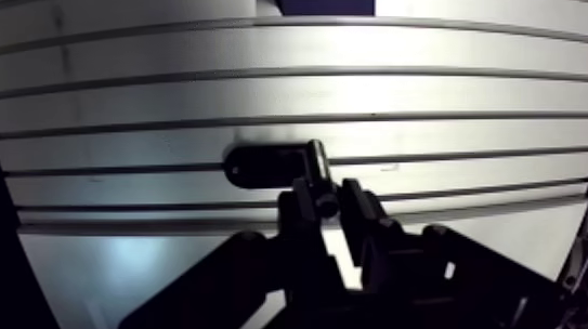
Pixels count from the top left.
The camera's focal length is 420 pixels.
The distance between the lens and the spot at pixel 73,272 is 474 mm.
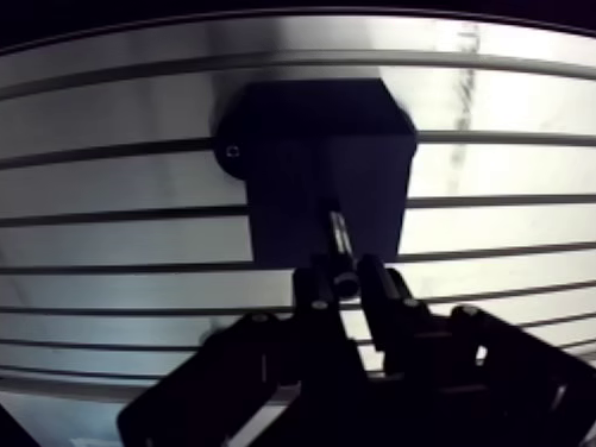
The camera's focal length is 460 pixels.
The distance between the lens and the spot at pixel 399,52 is 239 mm.
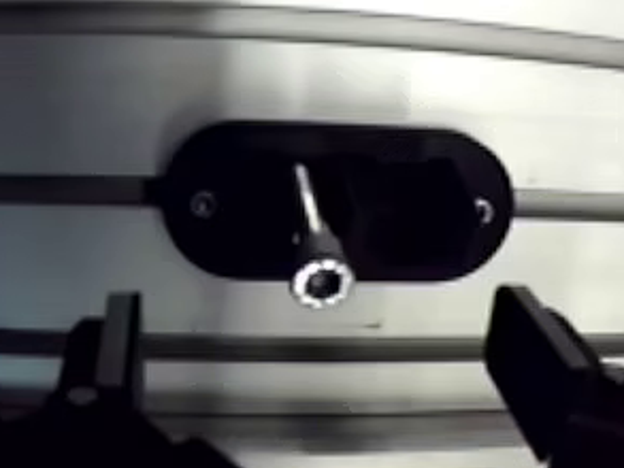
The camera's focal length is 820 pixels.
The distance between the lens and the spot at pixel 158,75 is 223 mm.
